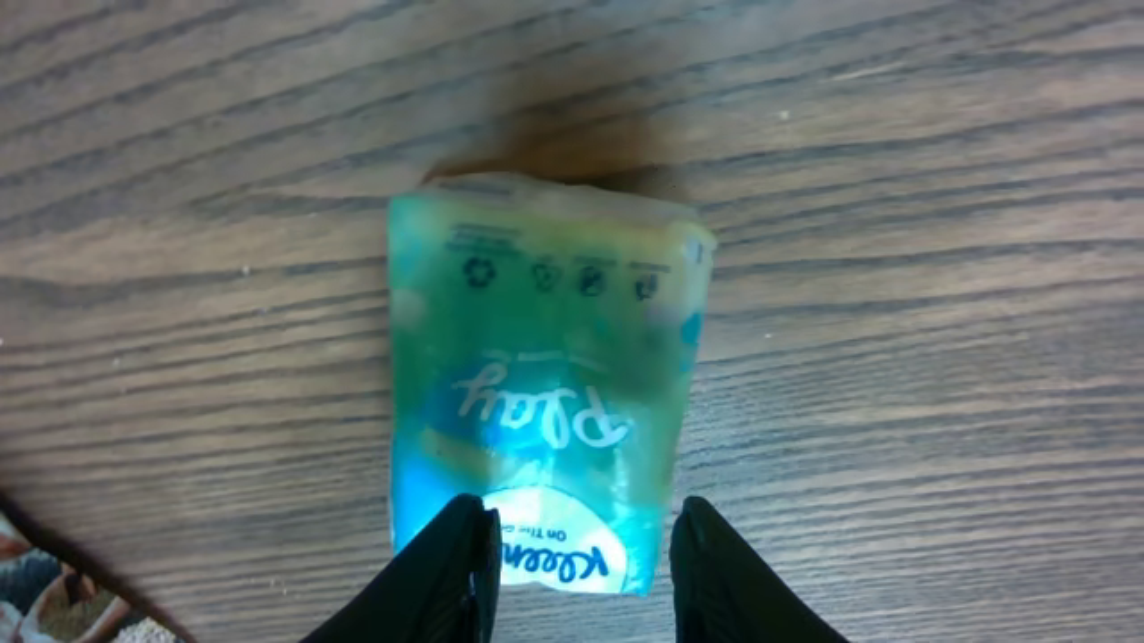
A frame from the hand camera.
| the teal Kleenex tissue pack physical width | 0.051 m |
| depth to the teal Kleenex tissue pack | 0.096 m |
